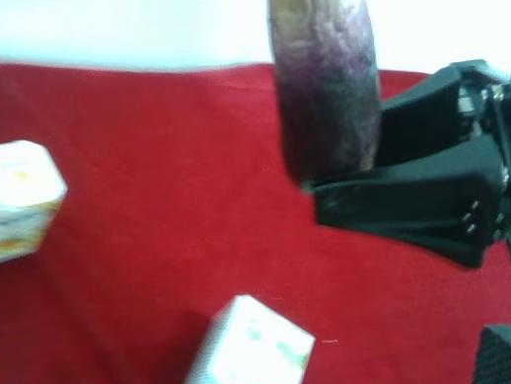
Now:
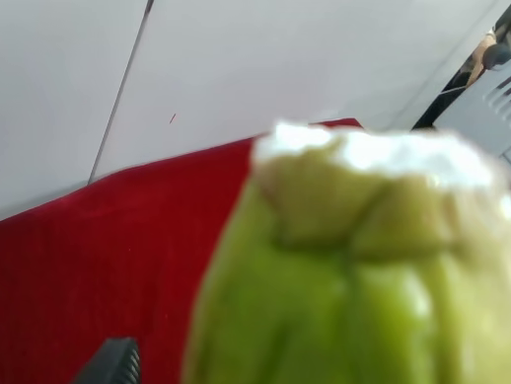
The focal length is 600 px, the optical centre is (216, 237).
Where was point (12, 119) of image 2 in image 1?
out of view
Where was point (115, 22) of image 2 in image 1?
out of view
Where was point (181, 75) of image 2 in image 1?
out of view
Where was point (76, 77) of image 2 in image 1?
out of view
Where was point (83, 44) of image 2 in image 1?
out of view
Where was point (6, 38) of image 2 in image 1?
out of view
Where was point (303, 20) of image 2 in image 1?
out of view
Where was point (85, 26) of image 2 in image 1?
out of view
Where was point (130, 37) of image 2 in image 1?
out of view
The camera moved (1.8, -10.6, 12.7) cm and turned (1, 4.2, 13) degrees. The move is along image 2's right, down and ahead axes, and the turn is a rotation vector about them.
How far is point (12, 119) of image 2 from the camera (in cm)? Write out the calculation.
Match in image 1: out of view, so can't triangulate
Depth ≈ 36.2 cm
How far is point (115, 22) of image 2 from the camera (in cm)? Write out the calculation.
Match in image 1: out of view, so can't triangulate
Depth ≈ 34.8 cm
